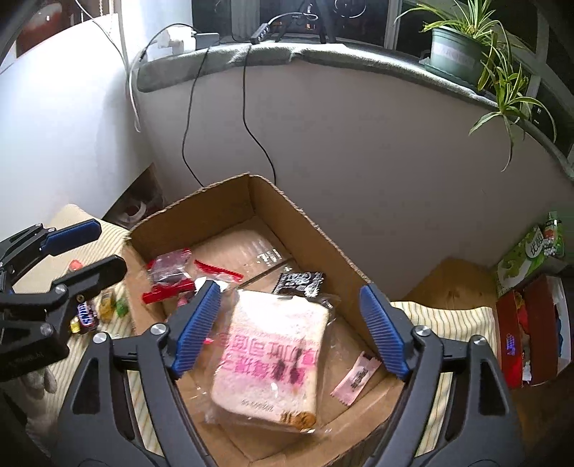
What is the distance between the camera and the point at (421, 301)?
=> 55.9 cm
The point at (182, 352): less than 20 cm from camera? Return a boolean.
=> true
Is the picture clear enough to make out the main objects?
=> Yes, the main objects are well lit and easy to make out.
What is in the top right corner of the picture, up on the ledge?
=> A potted plant
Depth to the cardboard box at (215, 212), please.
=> 24.0 cm
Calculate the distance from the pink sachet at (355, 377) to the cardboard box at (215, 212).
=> 22.0 cm
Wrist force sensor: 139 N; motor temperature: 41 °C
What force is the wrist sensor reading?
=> The wrist force sensor reads 139 N.
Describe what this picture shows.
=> Black and blue gripper fingers are in front of an open brown box holding several packaged items, with a grey wall and a window ledge behind it.
